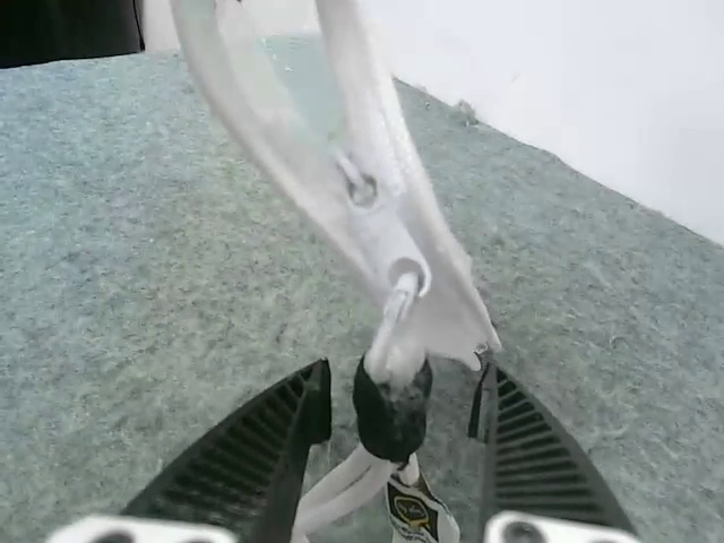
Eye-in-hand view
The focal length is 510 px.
more distant of the spot at pixel (705, 294) / the spot at pixel (132, 70) = the spot at pixel (132, 70)
depth reading for the pale wall at (589, 79) = 41 centimetres
camera range to the spot at pixel (147, 325) = 24 centimetres
the spot at pixel (561, 376) z-depth = 25 centimetres
point-to-point distance the spot at pixel (132, 70)–the pale wall at (589, 79) = 37 centimetres
